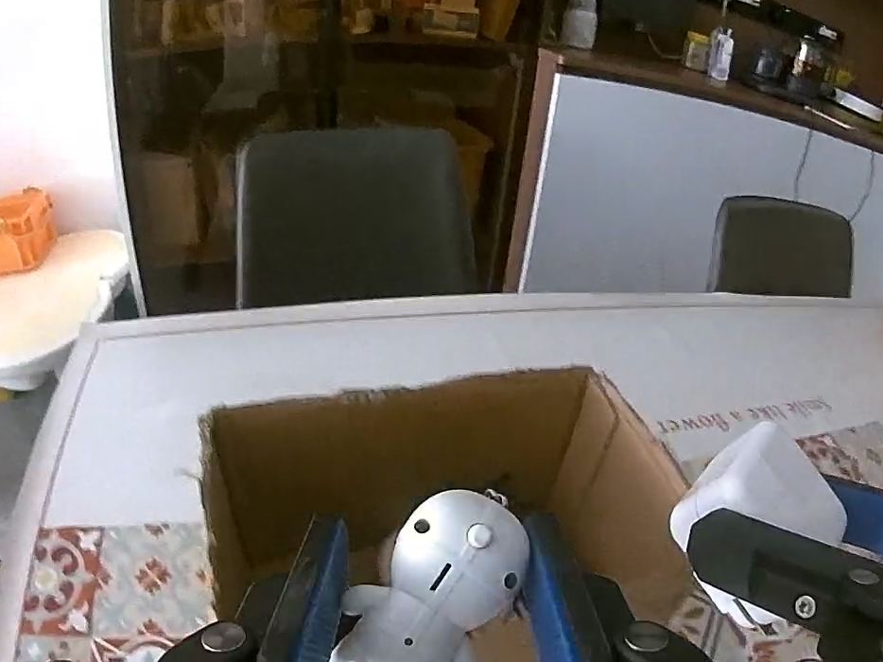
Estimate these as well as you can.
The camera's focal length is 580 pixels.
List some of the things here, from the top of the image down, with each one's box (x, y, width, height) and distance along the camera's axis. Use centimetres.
black chair: [236, 128, 240, 180], 88.1 cm
cardboard box: [135, 151, 69, 116], 109.4 cm
black chair: [708, 196, 145, 102], 78.4 cm

